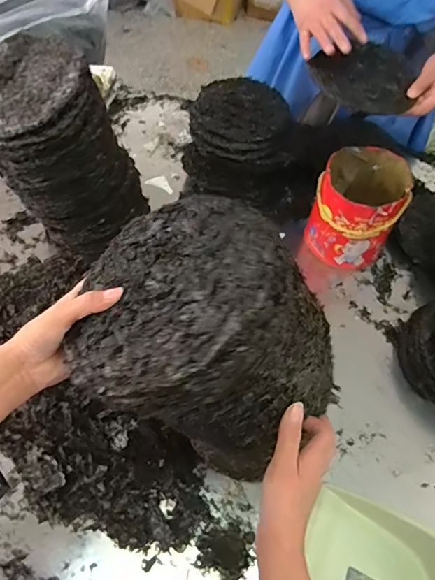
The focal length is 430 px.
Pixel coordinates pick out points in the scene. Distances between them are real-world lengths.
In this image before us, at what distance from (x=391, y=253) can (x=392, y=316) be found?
0.17m

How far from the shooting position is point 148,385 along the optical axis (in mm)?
304

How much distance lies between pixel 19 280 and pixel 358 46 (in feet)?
2.60

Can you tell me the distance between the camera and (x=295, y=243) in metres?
0.97

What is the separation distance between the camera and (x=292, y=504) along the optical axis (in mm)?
358

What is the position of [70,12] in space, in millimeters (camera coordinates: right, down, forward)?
(-489, -925, 1441)

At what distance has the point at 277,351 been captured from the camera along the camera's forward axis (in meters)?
0.35

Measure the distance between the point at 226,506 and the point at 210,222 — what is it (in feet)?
1.52

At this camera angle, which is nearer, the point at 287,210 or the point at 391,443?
the point at 391,443

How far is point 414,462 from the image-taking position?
27.36 inches

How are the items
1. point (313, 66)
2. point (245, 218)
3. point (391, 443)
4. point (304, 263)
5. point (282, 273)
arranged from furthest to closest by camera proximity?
point (304, 263), point (313, 66), point (391, 443), point (245, 218), point (282, 273)

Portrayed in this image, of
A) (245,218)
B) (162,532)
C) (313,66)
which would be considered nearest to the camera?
(245,218)

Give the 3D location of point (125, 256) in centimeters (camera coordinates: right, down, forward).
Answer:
(-8.9, -3.3, 42.0)

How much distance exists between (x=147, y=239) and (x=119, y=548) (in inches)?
18.21

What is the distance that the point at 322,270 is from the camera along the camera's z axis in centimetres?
94.5

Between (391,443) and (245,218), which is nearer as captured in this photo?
(245,218)

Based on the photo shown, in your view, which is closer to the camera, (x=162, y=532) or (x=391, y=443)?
(x=162, y=532)

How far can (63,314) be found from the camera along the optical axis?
37.9 centimetres

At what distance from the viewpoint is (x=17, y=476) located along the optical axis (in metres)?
0.66

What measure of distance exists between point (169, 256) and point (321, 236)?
553 millimetres

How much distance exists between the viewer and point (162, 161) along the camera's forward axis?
1097mm

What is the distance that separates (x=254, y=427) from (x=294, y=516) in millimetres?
78

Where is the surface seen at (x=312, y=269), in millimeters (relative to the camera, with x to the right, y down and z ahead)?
(209, -46, 955)
